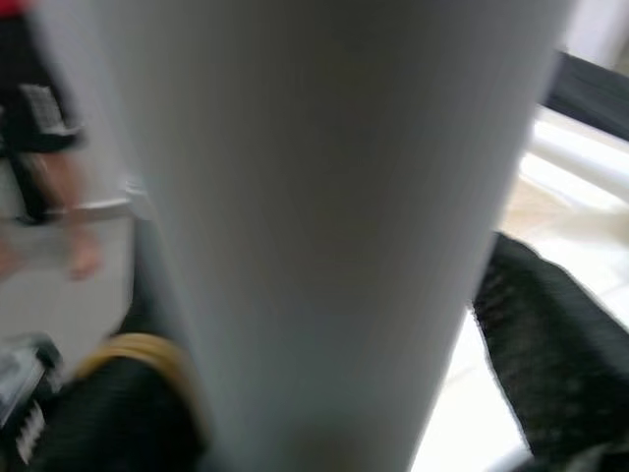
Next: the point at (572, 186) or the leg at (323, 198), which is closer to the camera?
leg at (323, 198)
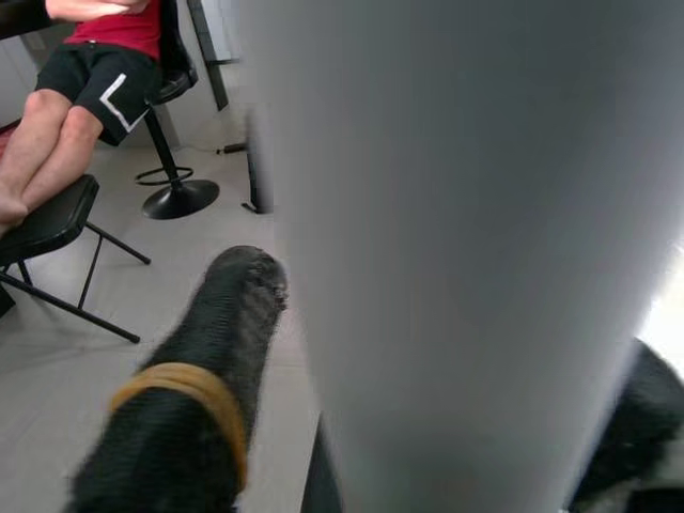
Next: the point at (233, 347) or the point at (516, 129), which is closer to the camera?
point at (516, 129)
